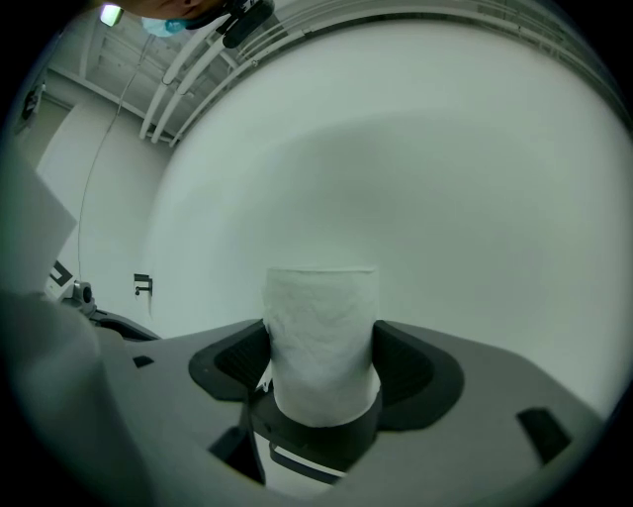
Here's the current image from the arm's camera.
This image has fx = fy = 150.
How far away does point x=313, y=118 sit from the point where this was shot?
20.4 cm.

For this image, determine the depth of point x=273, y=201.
20.7 cm.

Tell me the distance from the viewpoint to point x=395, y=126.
14.2 cm.

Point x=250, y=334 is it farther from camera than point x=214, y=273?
No.

